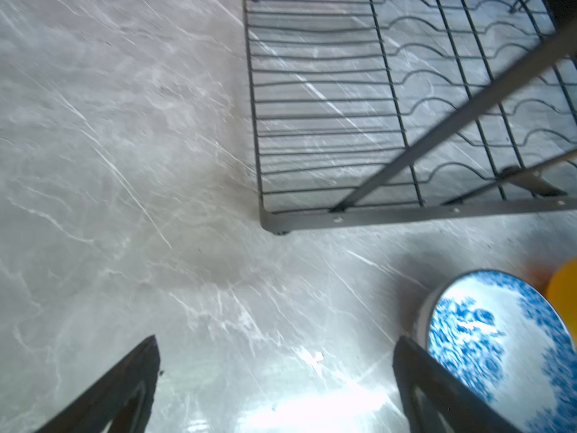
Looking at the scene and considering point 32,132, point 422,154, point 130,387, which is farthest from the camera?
point 32,132

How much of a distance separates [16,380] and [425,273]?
0.355 metres

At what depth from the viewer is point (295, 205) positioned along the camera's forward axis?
0.240 meters

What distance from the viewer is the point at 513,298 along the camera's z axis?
207 mm

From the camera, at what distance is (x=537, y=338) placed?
0.665 ft

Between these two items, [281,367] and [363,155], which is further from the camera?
[363,155]

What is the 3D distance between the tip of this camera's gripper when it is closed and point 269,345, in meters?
0.128

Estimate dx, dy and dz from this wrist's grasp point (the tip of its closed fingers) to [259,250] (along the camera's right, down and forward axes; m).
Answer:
(-0.023, -0.020, 0.132)

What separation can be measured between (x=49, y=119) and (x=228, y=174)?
0.591ft

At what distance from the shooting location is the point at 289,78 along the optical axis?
10.73 inches

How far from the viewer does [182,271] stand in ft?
0.696

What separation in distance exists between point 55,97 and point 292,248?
0.899ft

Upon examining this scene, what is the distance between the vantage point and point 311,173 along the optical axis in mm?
251

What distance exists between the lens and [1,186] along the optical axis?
0.204 meters

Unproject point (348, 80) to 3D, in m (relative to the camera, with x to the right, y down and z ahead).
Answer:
(0.069, -0.149, 0.284)

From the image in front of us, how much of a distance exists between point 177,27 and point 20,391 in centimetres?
34.7

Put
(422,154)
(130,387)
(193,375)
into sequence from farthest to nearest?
(193,375) → (422,154) → (130,387)

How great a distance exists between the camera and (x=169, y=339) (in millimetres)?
199

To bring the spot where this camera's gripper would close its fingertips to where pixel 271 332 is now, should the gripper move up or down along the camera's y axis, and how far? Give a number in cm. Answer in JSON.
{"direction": "down", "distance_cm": 4.5}

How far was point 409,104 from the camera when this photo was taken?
28.7cm

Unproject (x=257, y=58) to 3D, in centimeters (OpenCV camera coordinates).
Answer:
(-3.6, -16.8, 27.2)

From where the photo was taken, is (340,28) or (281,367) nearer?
(281,367)

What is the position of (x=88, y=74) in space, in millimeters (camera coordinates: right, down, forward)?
(-208, -138, 240)

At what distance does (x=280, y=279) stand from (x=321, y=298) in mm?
41

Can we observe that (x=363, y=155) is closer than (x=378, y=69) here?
Yes

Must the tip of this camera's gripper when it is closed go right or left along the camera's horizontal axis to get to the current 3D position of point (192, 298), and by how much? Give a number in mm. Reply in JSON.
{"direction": "left", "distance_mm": 79}

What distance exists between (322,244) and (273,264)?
5.1 centimetres
